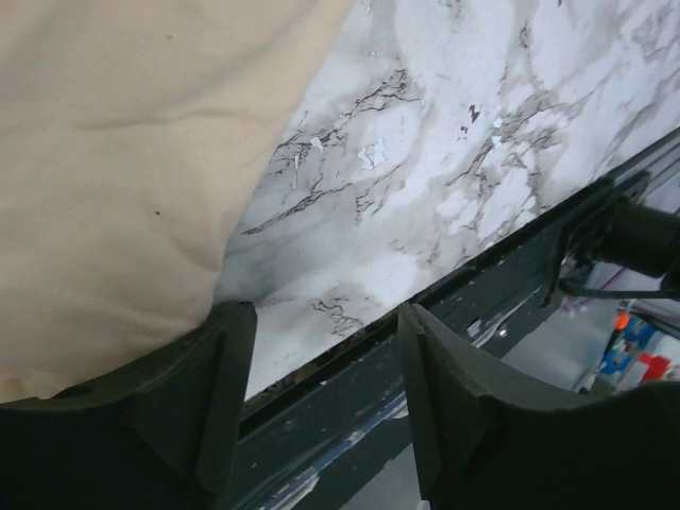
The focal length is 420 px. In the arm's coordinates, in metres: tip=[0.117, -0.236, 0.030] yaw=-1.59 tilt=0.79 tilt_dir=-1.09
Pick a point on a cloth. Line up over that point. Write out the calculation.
Cloth: at (147, 108)
Going straight down, the gripper lands at: (288, 286)
Error right in the image ≈ -0.038 m
Error up in the image ≈ 0.072 m
Image right, in the arm's axes = (cos(yaw), sin(yaw)) = (cos(-1.59), sin(-1.59)) = (-0.019, -1.000)
Image up, in the arm's axes = (-sin(yaw), cos(yaw)) = (1.000, -0.019)
Move = error right * image right + error up * image up = -0.038 * (-0.019, -1.000) + 0.072 * (1.000, -0.019) = (0.073, 0.037) m
Goal = tip + move = (0.117, -0.236) + (0.073, 0.037) = (0.190, -0.199) m
Distance to move = sqrt(0.073^2 + 0.037^2) = 0.082 m
Already lined up (within 0.02 m)? 0.082 >= 0.02, so no
